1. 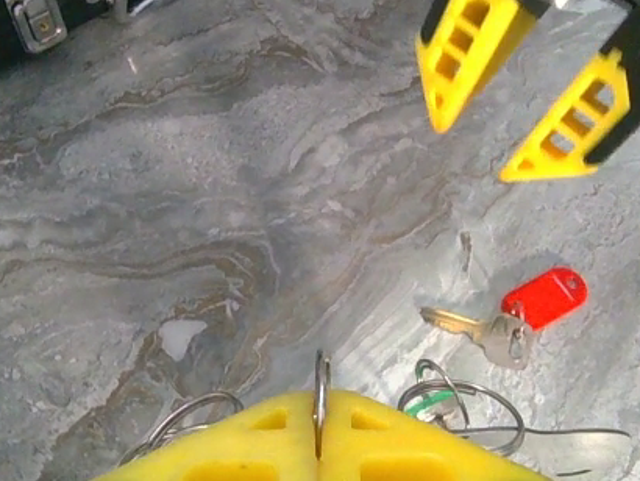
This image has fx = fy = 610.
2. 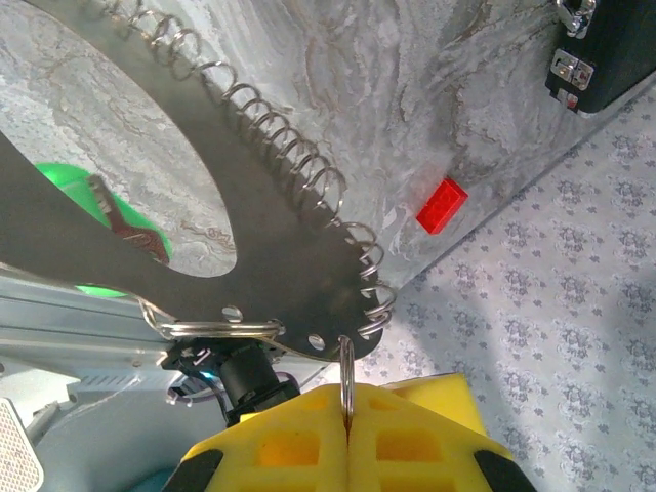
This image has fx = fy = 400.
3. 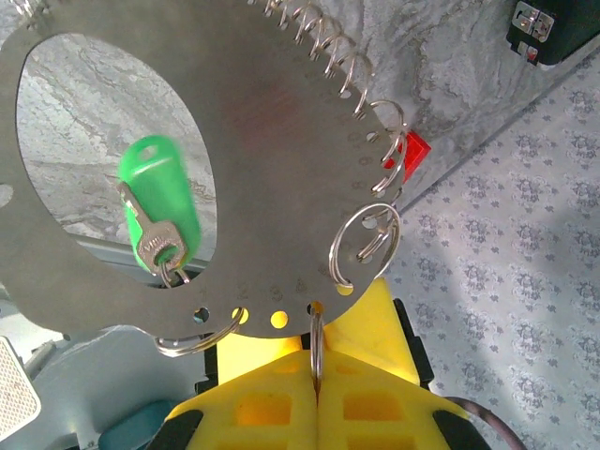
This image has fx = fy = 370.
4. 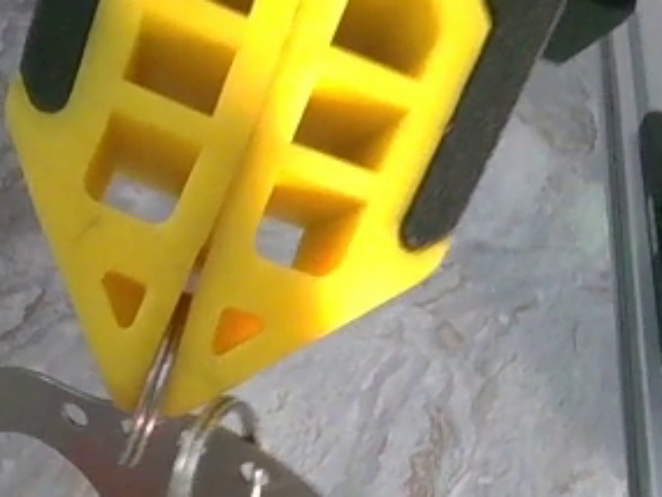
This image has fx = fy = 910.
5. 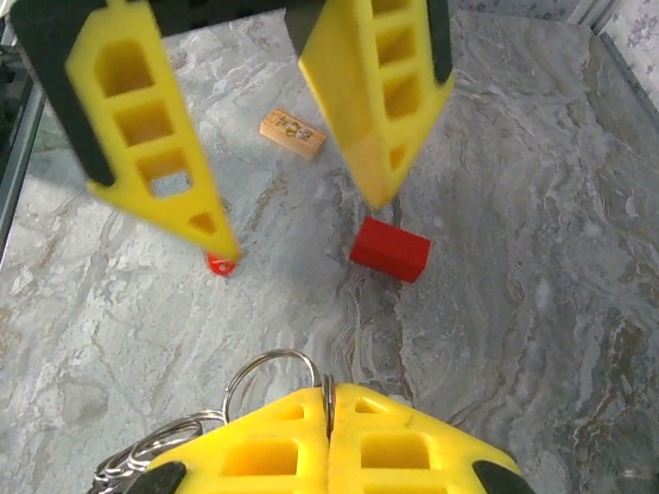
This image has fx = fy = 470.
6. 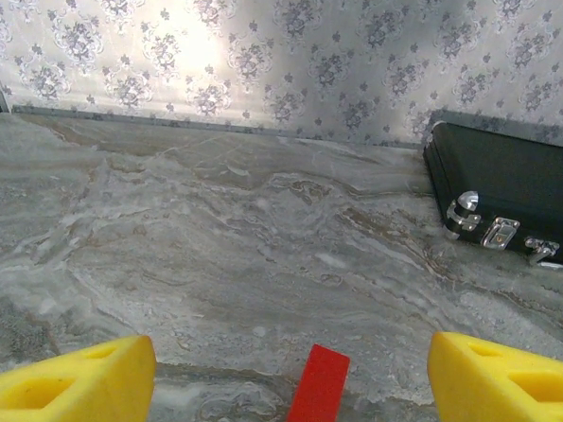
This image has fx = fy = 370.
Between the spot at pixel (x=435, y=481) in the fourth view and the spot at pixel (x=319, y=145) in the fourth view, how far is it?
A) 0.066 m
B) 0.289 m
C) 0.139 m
B
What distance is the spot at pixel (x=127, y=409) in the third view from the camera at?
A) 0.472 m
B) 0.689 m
B
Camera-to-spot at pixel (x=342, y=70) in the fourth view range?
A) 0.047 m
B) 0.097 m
B
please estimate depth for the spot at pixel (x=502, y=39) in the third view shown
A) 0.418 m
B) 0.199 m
A
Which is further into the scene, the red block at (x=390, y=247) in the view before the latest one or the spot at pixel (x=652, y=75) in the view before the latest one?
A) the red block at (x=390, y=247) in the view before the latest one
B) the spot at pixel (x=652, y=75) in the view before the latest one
B
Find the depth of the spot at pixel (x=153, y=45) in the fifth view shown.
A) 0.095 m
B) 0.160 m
A
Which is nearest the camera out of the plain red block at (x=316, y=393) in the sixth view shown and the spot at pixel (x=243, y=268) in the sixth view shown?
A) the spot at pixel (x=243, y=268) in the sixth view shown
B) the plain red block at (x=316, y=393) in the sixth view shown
B
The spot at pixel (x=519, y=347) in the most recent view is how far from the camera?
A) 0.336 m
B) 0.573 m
A
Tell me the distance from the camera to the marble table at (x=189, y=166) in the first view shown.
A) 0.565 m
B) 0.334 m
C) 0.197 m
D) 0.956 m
B
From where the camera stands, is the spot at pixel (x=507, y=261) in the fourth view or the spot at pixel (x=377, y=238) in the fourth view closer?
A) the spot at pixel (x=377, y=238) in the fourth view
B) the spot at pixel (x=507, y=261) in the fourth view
A
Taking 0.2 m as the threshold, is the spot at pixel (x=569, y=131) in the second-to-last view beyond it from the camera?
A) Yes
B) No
A
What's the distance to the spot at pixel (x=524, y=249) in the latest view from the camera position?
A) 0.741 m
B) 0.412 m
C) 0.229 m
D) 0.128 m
B
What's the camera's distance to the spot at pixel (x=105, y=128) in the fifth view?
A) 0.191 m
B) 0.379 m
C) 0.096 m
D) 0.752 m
C
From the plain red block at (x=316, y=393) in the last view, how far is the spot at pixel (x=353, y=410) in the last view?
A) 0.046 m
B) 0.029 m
A
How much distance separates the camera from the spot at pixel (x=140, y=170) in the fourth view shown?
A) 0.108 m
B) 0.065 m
A
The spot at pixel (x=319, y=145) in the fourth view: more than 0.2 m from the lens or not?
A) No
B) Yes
A
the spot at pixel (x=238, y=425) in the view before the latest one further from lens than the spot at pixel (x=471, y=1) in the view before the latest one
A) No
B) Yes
A
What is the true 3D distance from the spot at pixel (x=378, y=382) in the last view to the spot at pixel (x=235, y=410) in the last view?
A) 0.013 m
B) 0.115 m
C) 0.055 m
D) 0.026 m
B
